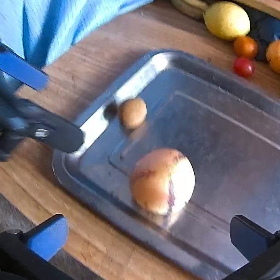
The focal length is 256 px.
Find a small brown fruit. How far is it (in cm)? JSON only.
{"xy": [133, 113], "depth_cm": 23.1}
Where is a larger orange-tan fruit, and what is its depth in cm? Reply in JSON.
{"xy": [162, 181], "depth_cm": 17.6}
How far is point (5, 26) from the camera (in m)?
0.247
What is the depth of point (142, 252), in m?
0.190
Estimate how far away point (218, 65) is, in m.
0.299
